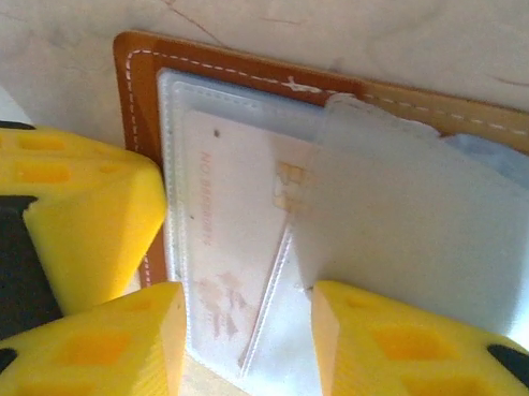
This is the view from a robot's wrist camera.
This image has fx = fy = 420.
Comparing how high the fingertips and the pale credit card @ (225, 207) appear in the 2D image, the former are lower.
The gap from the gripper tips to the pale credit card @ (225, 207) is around 22 mm.
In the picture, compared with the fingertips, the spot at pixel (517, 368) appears lower.
